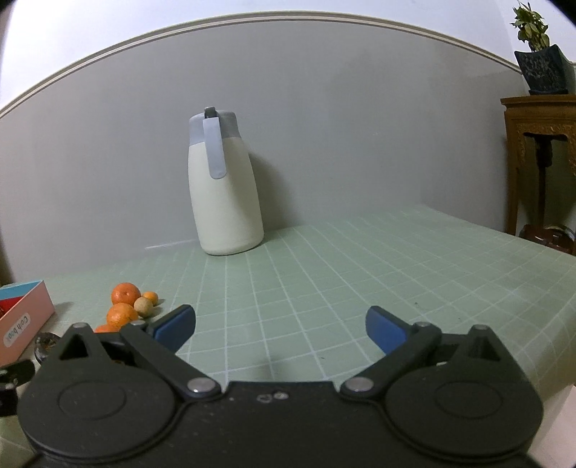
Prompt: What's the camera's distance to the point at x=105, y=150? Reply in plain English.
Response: Its depth is about 52.9cm.

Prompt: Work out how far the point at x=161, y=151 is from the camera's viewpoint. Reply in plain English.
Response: Around 55.7cm.

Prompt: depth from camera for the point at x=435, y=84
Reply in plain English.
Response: 60.5cm from the camera.

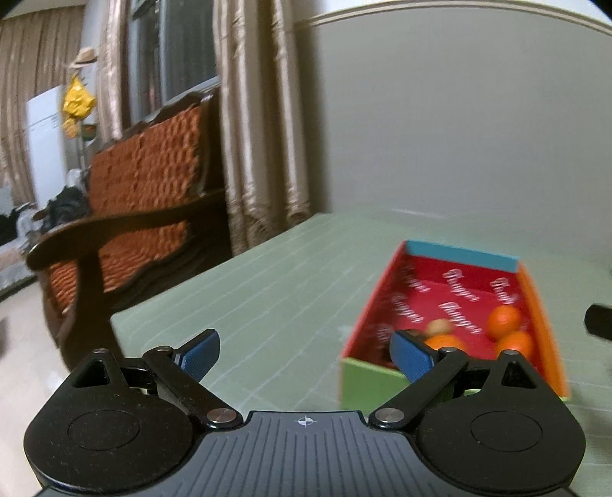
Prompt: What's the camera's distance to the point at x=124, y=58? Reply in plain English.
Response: Its depth is about 130.2cm.

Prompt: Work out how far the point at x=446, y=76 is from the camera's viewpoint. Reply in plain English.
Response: Around 47.6cm.

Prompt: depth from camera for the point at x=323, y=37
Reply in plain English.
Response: 59.6cm from the camera.

